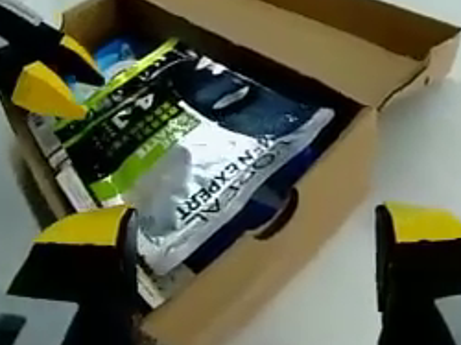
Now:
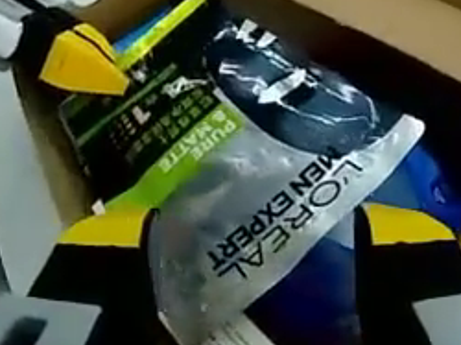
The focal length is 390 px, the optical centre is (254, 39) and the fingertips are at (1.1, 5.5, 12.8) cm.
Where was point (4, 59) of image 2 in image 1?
out of view
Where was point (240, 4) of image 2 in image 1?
[175, 33]
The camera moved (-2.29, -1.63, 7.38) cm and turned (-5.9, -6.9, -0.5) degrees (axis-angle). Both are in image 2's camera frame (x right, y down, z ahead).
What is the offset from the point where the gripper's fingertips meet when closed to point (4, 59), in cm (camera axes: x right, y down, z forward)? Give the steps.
Same point in image 1: out of view, so can't triangulate
Depth by eye ≈ 17.5 cm
Right of the camera ≈ -13.2 cm
Down from the camera ≈ 1.1 cm
Offset = (right, down, depth) − fingertips = (-13.2, 1.1, 17.5) − (1.1, 5.5, 12.8) = (-14.3, -4.4, 4.7) cm
Between the fingers? no
